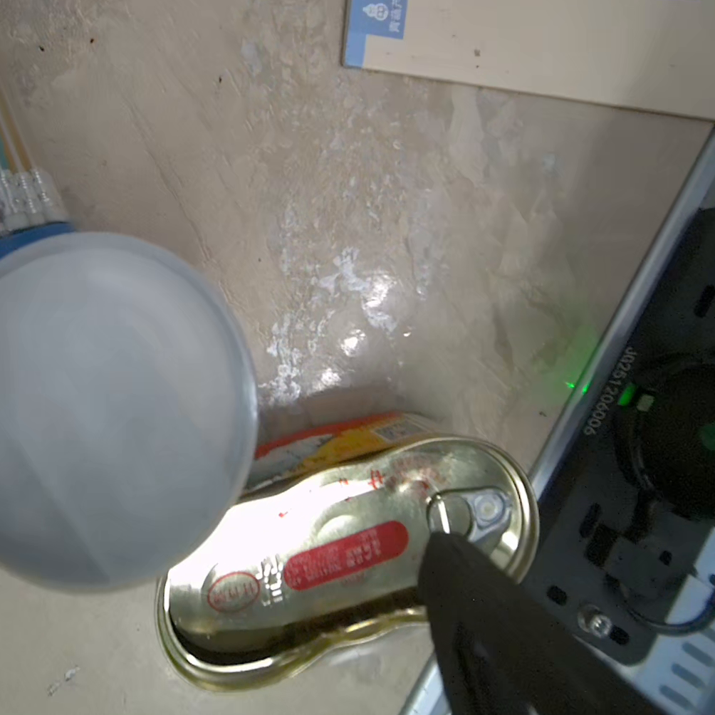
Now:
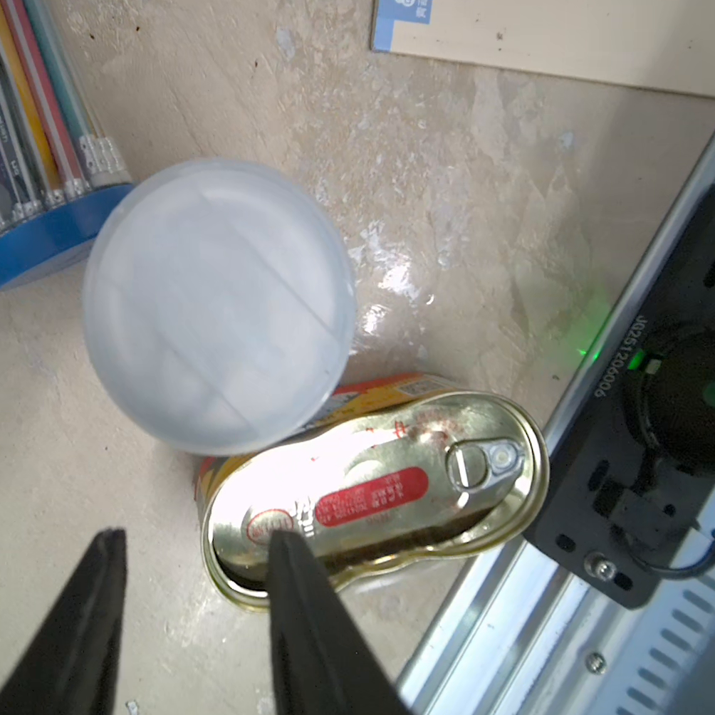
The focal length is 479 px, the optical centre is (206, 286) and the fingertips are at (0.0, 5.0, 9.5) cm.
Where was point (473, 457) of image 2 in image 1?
[456, 509]
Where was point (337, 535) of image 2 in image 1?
[309, 598]
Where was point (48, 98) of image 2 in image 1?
out of view
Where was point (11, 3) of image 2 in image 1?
out of view
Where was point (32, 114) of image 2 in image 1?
out of view
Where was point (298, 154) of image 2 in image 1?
[266, 175]
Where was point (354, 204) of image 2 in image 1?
[326, 230]
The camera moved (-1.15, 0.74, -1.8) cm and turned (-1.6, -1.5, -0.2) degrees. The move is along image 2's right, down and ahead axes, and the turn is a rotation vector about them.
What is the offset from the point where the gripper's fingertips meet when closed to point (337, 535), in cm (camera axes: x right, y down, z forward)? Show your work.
Match in image 1: (309, 598)
Lens distortion: small
Corrected for the turn = (309, 598) rotated by (1.6, 1.5, 0.2) degrees = (319, 581)
Disparity in y = 581 - 535 = 46 px
Pixels from centre = 581 - 286 = 295 px
Depth = (focal length · move down - pixels from centre · move ahead) / disparity = (479 · 0.74 - 295 · (-1.8)) / 46 = (354.46 - (-531)) / 46 = 885.46 / 46 = 19.2 cm
Right of the camera ≈ 5.3 cm
Down from the camera ≈ 9.4 cm
From the fingertips = (right, down, depth) - fingertips = (5.3, 9.4, 19.2) - (0.0, 5.0, 9.5) = (5.3, 4.4, 9.7) cm
Between the fingers? no
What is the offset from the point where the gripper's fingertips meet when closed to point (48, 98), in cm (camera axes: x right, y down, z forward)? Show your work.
Match in image 1: out of view, so can't triangulate
Depth by eye ≈ 16.6 cm
Right of the camera ≈ -5.4 cm
Down from the camera ≈ -6.1 cm
From the fingertips = (right, down, depth) - fingertips = (-5.4, -6.1, 16.6) - (0.0, 5.0, 9.5) = (-5.4, -11.1, 7.1) cm
Between the fingers? no
